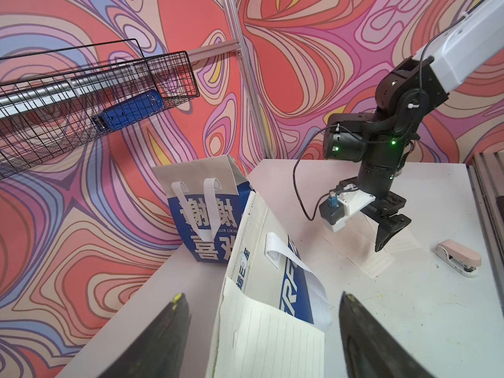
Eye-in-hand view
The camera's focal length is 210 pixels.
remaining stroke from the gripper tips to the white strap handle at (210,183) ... 30.7 cm
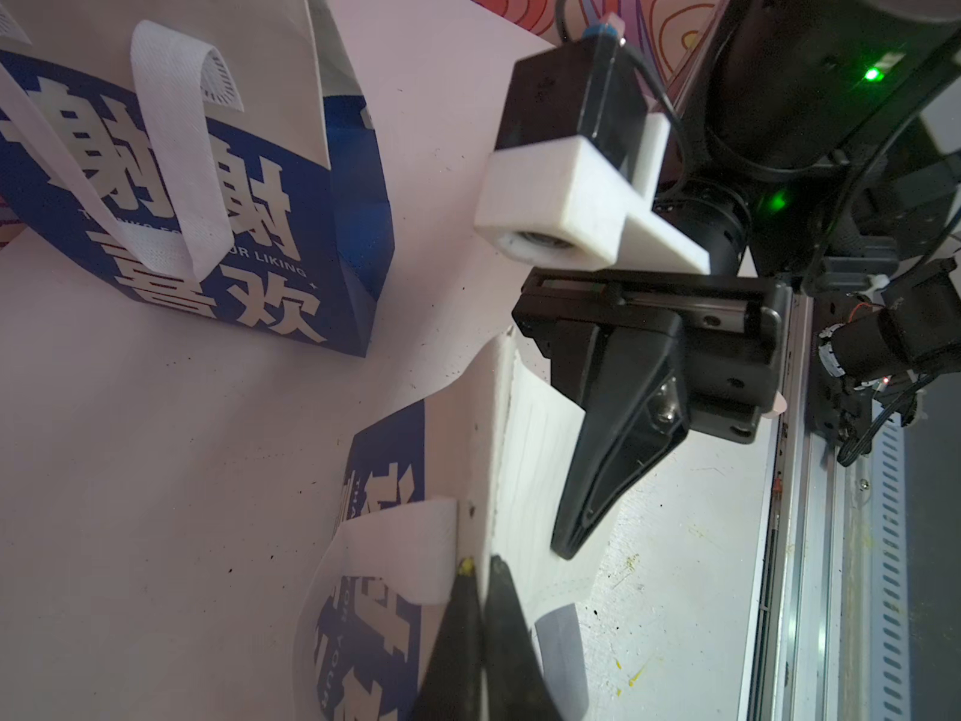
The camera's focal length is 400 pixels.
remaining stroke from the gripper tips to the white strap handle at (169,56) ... 11.6 cm
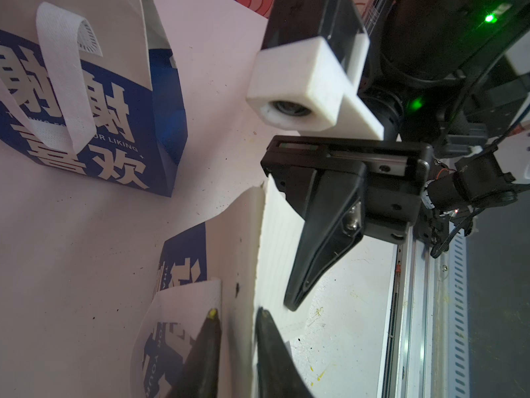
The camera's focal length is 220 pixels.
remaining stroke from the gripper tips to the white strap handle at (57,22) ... 10.9 cm
